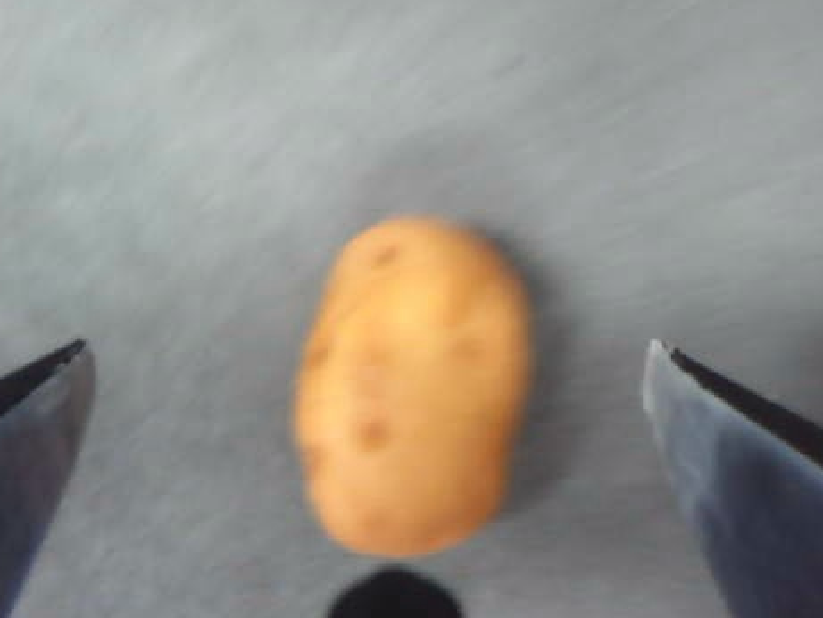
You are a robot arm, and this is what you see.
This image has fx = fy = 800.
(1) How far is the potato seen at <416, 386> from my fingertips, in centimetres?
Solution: 7.0
